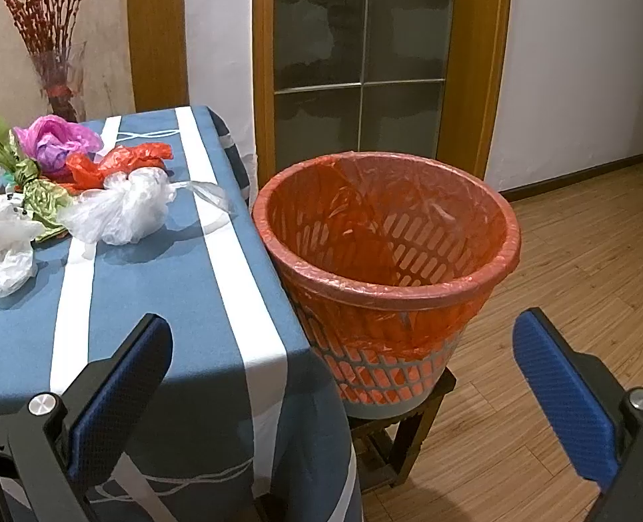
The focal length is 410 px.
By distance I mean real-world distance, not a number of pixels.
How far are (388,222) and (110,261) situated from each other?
1.235 ft

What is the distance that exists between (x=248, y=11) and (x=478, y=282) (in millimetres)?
1035

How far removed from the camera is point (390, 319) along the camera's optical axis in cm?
33.9

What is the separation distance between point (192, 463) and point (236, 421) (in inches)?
2.77

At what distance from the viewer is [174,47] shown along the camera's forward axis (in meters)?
0.96

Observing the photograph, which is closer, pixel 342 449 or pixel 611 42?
pixel 342 449

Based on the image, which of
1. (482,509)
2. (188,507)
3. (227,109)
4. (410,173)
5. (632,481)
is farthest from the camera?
(227,109)

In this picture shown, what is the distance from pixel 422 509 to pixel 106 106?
1305 millimetres

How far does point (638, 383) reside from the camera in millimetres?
1001

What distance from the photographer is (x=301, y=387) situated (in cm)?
27.4

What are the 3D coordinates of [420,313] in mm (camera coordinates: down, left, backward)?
(45, -81, -334)

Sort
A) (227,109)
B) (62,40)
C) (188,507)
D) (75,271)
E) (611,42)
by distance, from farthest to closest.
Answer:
(611,42)
(227,109)
(62,40)
(188,507)
(75,271)

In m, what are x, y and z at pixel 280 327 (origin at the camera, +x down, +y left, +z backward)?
(0.045, 0.028, -0.274)

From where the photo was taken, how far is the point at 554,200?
6.408 ft

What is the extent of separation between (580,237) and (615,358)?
768 millimetres

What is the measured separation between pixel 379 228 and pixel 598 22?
201.7cm

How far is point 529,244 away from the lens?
1.64 m

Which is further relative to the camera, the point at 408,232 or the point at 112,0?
the point at 112,0

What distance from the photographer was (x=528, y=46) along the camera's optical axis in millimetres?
1444

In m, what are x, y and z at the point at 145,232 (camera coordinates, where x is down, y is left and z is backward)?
(-0.021, 0.151, -0.331)

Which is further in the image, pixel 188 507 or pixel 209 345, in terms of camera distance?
pixel 188 507

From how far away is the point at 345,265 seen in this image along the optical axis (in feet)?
1.95

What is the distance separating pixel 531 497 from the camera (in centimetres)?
78.0
